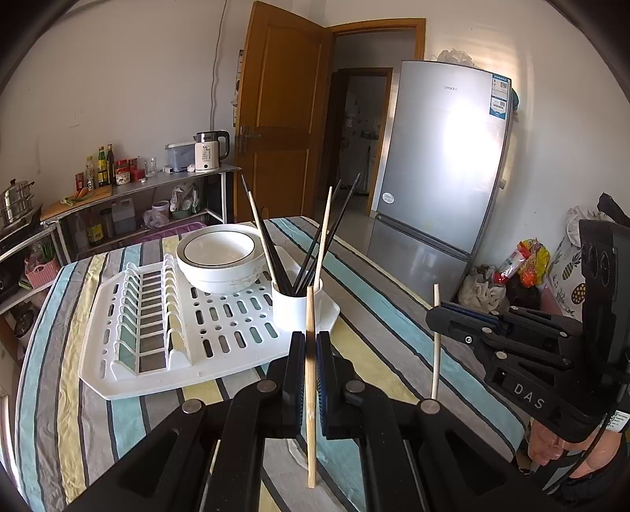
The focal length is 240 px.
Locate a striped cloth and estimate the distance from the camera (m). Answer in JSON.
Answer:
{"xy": [394, 315], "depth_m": 0.390}

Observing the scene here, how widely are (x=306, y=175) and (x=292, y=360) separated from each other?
197.0 cm

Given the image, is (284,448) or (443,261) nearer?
(284,448)

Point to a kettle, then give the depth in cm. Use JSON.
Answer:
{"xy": [209, 150], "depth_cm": 111.5}

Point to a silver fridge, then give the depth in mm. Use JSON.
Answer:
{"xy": [441, 158], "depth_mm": 771}

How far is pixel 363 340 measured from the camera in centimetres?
33.9

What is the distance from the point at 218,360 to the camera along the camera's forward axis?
0.269 meters

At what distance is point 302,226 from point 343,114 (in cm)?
310.6

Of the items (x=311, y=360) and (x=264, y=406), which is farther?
(x=311, y=360)

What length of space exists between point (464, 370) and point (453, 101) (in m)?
0.926

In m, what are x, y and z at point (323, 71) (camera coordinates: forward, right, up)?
(1.399, 0.090, 1.605)

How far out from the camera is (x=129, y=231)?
1203mm

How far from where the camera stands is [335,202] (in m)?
3.323

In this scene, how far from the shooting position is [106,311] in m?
0.295

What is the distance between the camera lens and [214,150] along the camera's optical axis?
1.139 metres

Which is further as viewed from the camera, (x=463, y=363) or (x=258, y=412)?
(x=463, y=363)

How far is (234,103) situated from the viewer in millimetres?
1208

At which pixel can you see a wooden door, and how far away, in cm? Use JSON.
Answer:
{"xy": [284, 118], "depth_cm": 142.7}

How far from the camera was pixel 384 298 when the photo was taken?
1.403 ft

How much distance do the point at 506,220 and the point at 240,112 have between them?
5.632 ft

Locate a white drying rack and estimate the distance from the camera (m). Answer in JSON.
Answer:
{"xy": [158, 347], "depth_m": 0.269}

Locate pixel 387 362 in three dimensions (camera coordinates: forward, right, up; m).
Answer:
(0.307, 0.103, -0.118)

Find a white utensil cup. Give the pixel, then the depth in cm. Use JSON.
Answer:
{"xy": [295, 307], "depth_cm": 30.0}
